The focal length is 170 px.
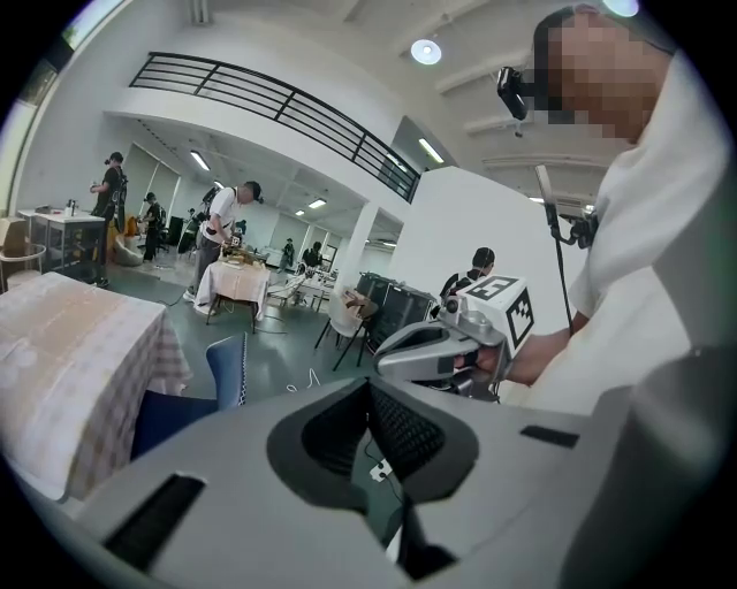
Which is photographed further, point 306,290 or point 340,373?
point 306,290

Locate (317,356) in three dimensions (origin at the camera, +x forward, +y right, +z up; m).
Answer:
(1.899, -0.571, -0.724)

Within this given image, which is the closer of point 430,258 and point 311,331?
point 311,331

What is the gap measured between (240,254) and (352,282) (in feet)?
7.597

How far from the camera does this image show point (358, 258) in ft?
10.784

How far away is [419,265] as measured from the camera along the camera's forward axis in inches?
120.32

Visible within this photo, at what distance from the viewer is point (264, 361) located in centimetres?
143.7

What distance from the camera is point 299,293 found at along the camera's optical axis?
3.300 m

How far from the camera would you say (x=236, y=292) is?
5.051ft

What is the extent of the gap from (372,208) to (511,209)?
7.766ft

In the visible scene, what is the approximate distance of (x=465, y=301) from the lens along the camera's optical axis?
197 millimetres

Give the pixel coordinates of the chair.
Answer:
(175, 417)

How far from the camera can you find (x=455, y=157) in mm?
3856

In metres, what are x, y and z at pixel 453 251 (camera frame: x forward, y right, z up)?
(2.606, 1.392, 0.681)

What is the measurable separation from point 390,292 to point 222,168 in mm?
5515

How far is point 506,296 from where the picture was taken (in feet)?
0.502

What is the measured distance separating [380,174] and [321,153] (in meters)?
1.405
